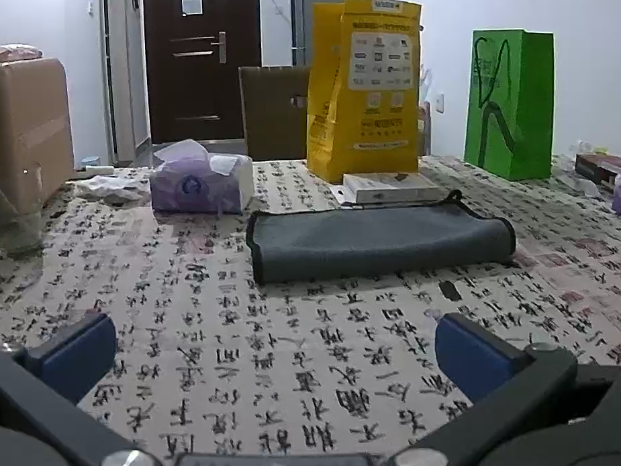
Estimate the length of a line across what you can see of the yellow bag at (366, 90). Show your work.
Real size ≈ 19.1 cm
Edges: (309, 90), (418, 91)
Apparent size = √((418 - 309)² + (91 - 90)²) = 109 px
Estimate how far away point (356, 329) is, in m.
0.410
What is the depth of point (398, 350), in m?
0.375
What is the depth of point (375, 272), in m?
0.504
